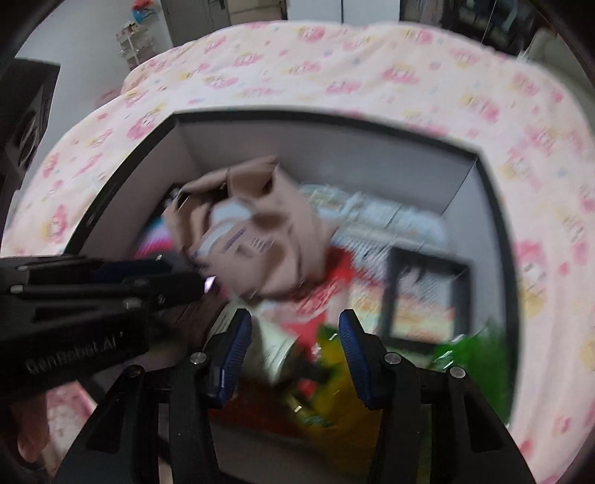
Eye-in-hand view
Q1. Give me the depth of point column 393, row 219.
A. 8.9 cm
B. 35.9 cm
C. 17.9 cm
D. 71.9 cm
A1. C.

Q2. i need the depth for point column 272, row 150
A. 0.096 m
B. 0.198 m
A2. B.

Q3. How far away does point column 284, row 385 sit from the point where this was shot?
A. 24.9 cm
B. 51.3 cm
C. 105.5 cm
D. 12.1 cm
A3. D.

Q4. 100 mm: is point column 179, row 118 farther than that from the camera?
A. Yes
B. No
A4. A.

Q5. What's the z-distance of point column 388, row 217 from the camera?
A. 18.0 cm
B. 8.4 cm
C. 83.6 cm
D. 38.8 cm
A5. A.

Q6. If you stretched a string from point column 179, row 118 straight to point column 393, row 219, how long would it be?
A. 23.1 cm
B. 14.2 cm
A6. A.

